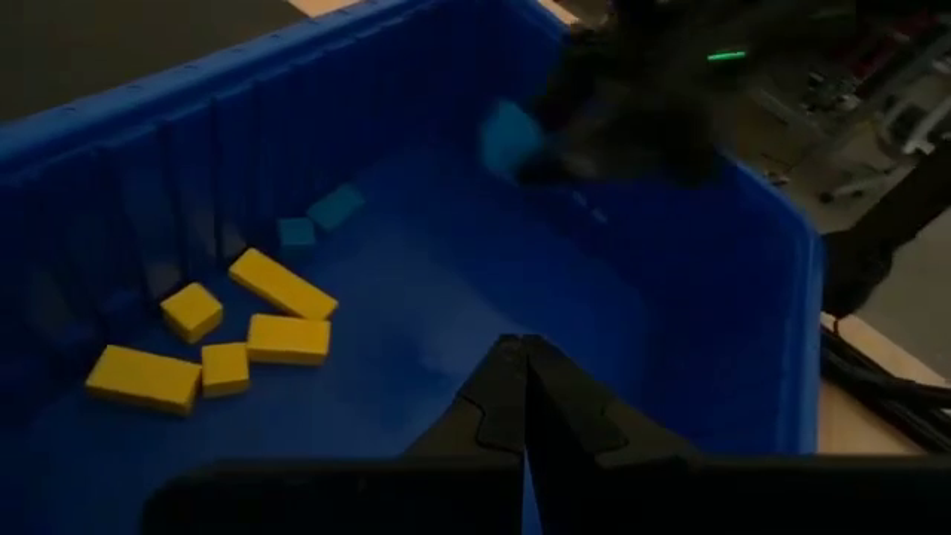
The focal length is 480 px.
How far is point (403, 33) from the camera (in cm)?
38.9
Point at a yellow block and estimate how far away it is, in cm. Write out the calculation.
Pixel: (137, 378)
Endpoints: (137, 405), (148, 354)
Apparent span = sqrt((148 - 137)^2 + (405 - 354)^2) = 52 px
True span ≈ 3.3 cm
Depth = focal length * true span / apparent span = 480 * 3.3 / 52 = 30.5 cm
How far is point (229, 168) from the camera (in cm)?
31.7
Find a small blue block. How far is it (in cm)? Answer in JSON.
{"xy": [329, 213], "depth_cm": 46.6}
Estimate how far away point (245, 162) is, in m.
0.33
